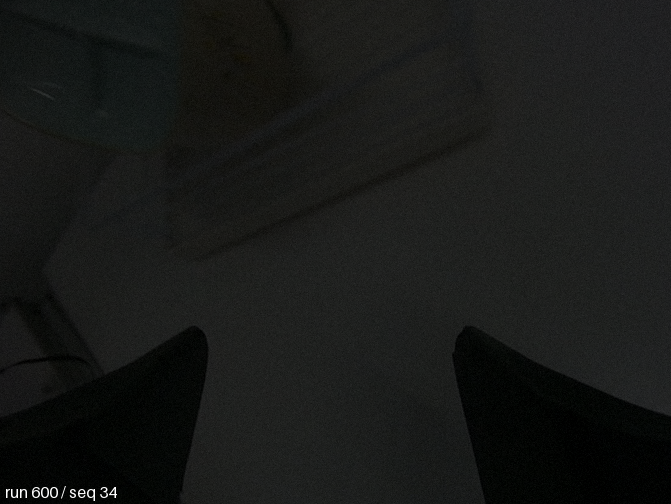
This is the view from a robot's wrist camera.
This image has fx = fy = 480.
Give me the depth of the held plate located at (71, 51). 29.7 centimeters
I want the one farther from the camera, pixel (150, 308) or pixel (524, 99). pixel (150, 308)
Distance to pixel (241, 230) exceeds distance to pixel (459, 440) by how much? 16.3 centimeters
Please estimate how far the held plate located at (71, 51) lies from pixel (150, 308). 35.5 centimeters
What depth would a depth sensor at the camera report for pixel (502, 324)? 36.1 centimeters
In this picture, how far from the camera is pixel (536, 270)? 36.2 centimeters
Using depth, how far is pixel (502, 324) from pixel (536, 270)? 4.9 centimeters
